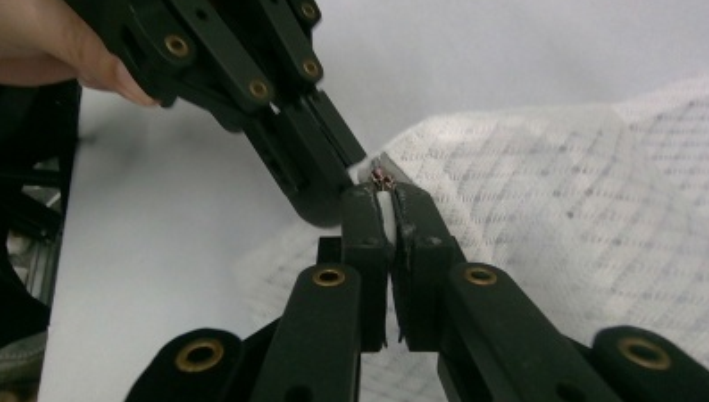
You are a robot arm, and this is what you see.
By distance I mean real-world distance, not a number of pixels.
1. Please determine how far apart the spot at [561, 324] and the spot at [600, 224] are.
about 4.0 centimeters
2. What's the distance to the spot at [431, 329] from the camera position?
about 8.0 centimeters
3. Tell me the distance from the viewpoint to the spot at [118, 315].
about 18.1 centimeters
